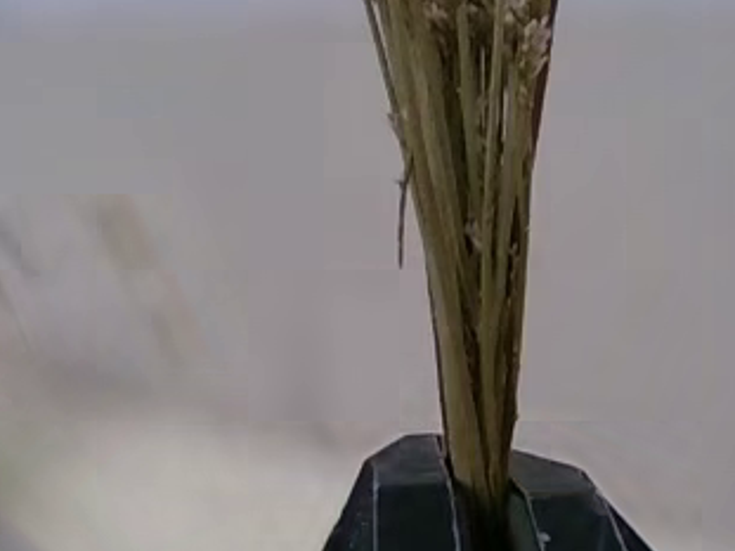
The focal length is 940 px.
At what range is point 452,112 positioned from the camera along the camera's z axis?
8.4cm

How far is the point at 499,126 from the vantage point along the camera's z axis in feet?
0.273

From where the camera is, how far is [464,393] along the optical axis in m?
0.081

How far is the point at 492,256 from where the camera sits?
8.2 centimetres

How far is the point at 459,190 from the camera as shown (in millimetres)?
83

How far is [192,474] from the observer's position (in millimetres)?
374

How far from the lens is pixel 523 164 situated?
84mm

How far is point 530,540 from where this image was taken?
0.238 ft

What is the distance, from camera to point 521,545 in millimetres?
73

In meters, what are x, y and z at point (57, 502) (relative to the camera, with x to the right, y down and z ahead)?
(-0.127, 0.093, 0.375)
